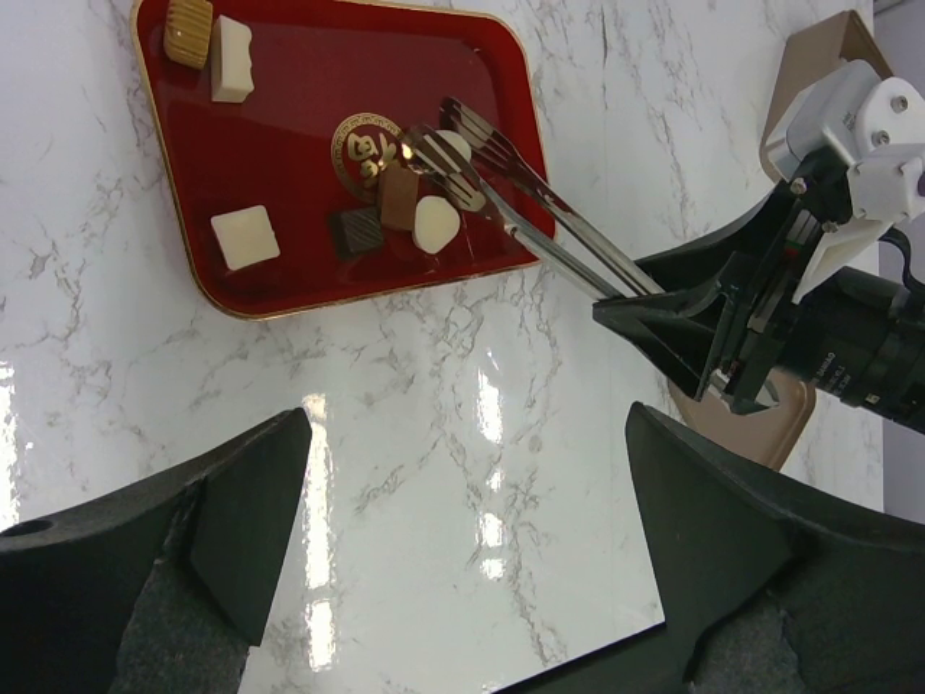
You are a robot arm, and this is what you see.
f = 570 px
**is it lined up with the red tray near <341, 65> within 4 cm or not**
nope

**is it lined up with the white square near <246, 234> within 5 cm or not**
nope

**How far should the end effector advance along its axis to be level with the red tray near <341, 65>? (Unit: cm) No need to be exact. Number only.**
26

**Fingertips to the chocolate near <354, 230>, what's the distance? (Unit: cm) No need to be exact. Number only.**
20

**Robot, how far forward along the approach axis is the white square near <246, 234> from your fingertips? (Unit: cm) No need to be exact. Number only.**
14

